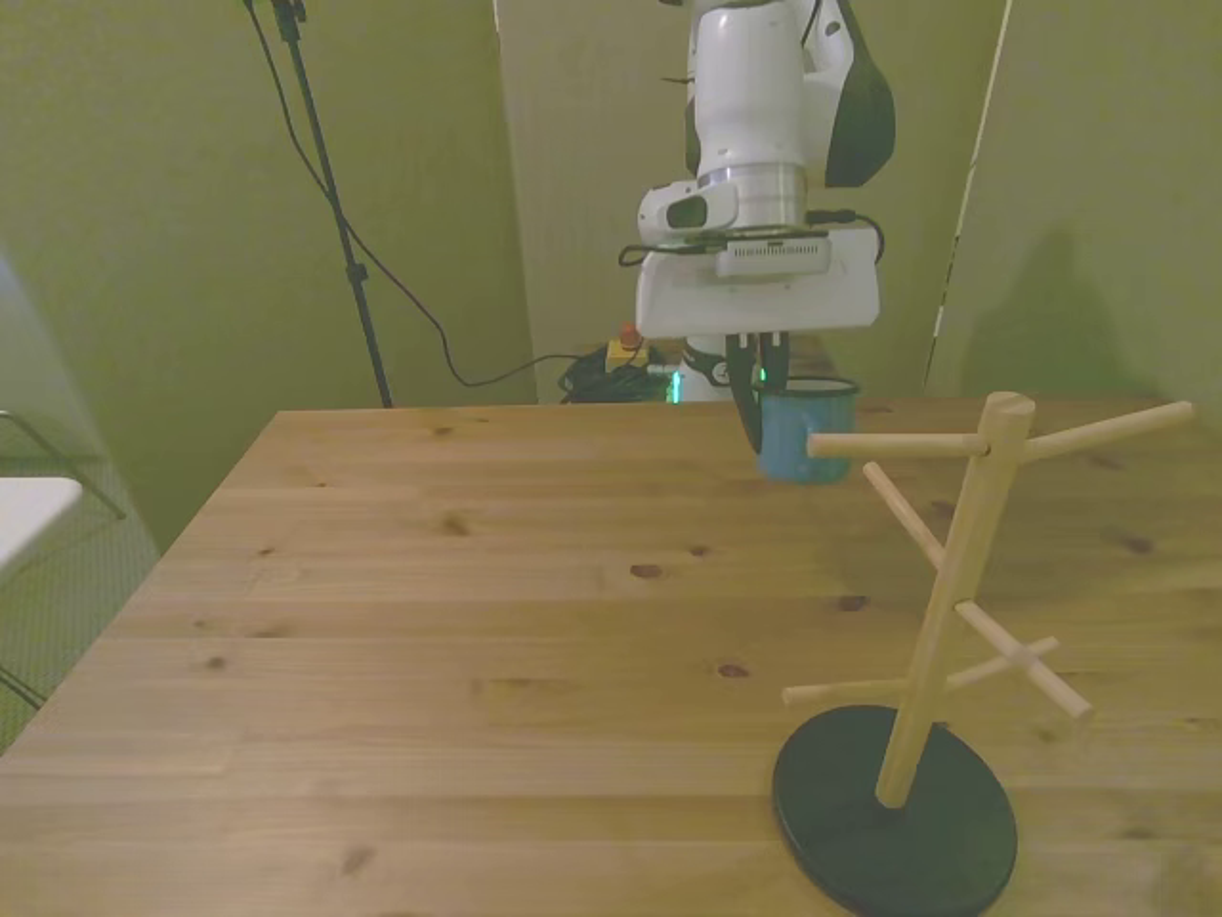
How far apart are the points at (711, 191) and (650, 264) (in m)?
0.071
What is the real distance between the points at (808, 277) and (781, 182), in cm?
7.9
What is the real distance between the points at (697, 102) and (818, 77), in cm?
12.9
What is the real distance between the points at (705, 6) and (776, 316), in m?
0.384
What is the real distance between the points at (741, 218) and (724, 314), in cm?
7.4
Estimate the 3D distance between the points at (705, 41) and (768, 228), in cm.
15.1
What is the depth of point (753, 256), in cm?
60.0
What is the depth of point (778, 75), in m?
0.558
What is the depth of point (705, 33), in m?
0.578
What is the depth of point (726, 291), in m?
0.602
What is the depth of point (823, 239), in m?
0.601
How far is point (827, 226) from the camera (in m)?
0.614
